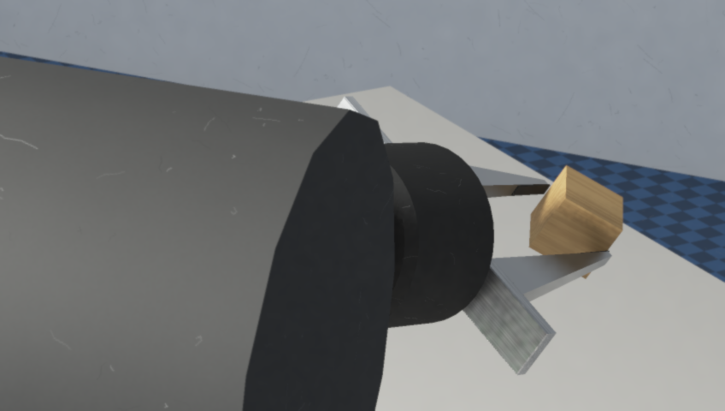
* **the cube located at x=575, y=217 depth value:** 3.6 ft
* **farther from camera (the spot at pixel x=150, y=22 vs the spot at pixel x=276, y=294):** The spot at pixel x=150, y=22
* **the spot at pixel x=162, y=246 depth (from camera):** 1.5 ft
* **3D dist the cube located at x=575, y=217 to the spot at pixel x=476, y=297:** 0.3 ft
